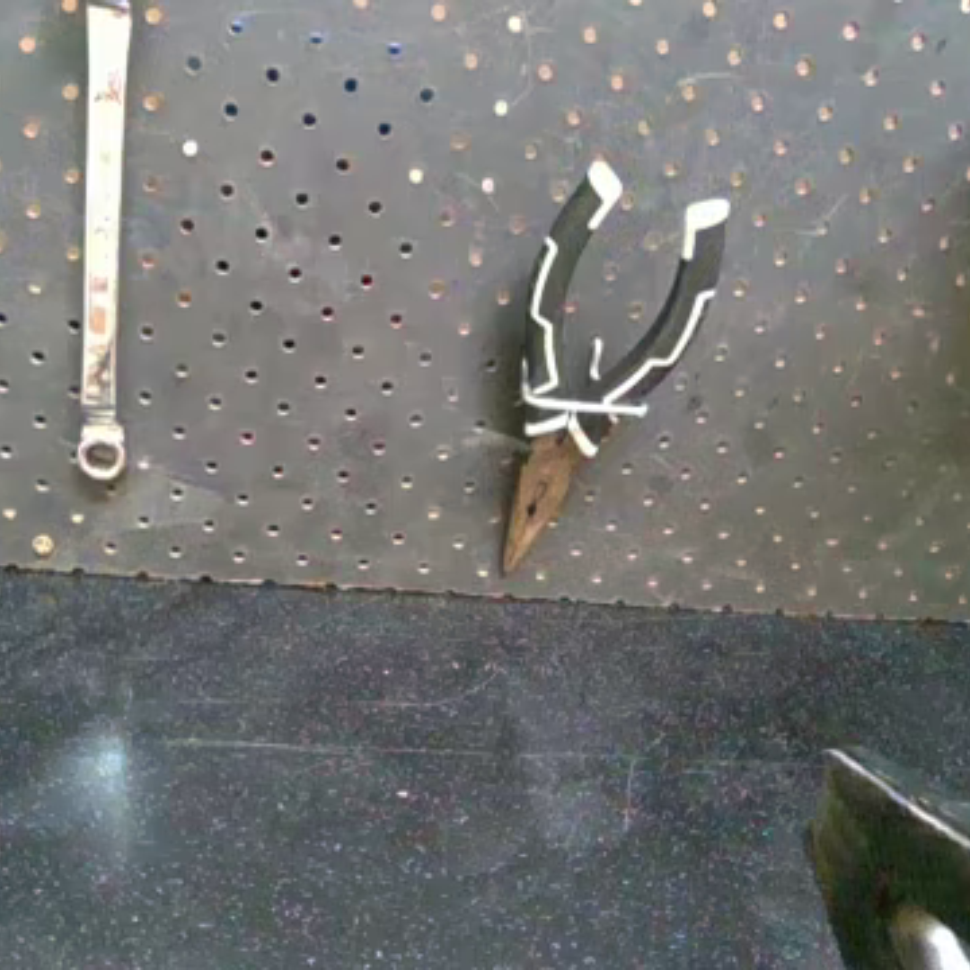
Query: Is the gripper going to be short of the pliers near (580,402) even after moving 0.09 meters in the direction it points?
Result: Yes.
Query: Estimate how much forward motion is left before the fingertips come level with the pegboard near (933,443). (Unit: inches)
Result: 11.0 inches.
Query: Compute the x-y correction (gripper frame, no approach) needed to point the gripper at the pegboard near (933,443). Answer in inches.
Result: 8.7 inches to the right; 2.9 inches down.
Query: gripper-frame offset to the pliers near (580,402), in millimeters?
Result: 60 millimeters to the right; 35 millimeters down; 219 millimeters forward.
